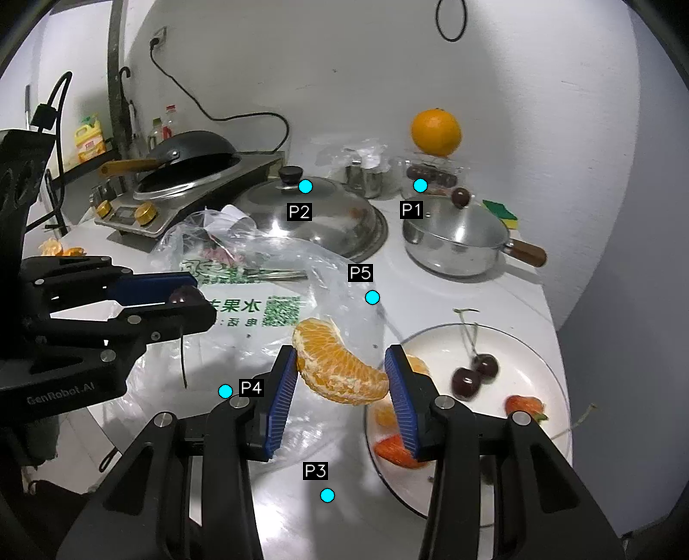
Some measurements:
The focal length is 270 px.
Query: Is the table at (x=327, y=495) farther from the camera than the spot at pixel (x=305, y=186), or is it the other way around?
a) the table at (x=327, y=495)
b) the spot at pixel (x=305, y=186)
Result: b
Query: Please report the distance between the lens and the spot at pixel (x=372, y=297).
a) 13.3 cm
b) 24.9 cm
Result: b
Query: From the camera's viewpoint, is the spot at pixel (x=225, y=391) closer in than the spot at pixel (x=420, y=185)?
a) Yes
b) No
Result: a
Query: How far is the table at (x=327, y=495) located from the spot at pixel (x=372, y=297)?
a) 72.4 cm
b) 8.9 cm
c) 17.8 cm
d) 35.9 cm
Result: c
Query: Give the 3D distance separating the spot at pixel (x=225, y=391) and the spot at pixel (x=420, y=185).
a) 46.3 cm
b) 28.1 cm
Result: a
